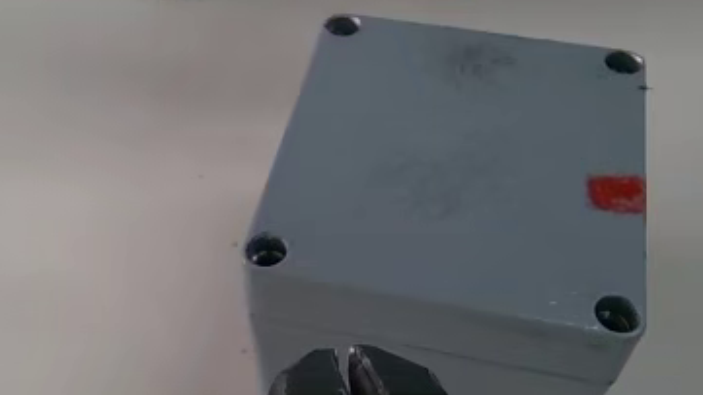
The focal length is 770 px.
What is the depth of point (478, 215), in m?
0.14
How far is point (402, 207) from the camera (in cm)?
14.6
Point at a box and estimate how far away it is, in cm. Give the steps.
Location: (452, 211)
Opposite edges: (258, 213), (645, 266)
Apparent size = sqrt((645 - 258)**2 + (266 - 213)**2) = 391 px
Actual size ~ 7.1 cm
Depth = focal length * actual size / apparent size = 770 * 7.1 / 391 = 14.0 cm
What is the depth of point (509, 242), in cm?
14.0
